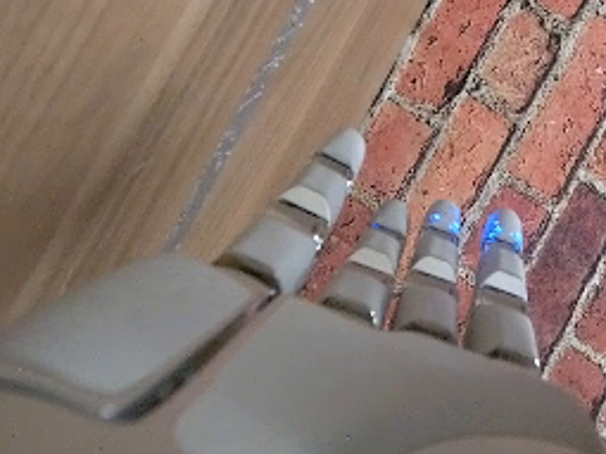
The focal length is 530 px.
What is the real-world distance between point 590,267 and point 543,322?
71mm

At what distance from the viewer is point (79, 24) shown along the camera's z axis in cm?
17.2

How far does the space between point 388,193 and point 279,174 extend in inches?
6.50

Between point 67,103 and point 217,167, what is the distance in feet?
0.384

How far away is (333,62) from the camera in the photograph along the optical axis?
36.7 cm

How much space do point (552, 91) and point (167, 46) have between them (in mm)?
405

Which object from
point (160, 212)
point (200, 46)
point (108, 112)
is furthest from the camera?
point (160, 212)

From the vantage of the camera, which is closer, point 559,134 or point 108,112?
point 108,112

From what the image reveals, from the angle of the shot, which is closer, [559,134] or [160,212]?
[160,212]

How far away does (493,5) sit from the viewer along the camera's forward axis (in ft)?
1.640

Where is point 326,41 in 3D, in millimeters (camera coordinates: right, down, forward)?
(16, -107, 338)

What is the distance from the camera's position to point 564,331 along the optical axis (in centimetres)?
48.6

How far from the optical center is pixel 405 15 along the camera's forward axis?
0.467 m

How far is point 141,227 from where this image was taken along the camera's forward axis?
264 mm

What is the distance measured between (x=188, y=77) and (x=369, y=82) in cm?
27.1

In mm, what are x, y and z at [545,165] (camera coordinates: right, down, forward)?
(239, -57, 486)

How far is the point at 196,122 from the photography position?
0.841ft

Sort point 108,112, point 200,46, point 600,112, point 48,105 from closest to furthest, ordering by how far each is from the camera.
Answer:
point 48,105 < point 108,112 < point 200,46 < point 600,112

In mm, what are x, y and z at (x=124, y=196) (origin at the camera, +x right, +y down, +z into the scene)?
(-65, -12, 240)

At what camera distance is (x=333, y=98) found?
41.0 cm

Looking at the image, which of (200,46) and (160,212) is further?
(160,212)

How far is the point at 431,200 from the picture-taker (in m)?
0.515

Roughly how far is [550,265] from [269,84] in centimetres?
33.7
